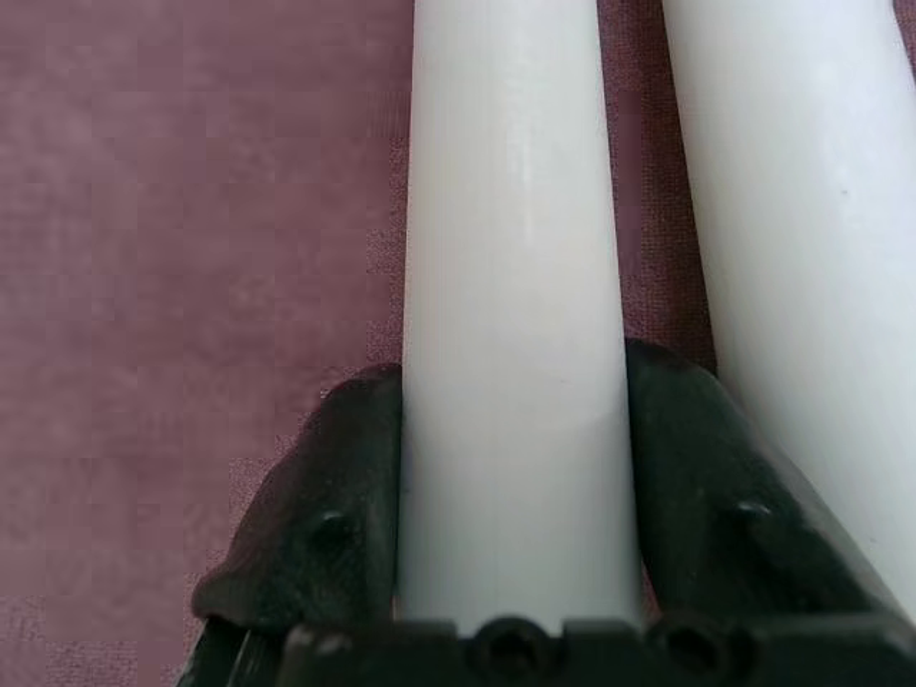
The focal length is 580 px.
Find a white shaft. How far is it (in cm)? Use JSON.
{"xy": [517, 500], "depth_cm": 7.4}
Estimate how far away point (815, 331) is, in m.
0.080
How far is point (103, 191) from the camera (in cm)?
14.2
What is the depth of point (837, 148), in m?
0.084
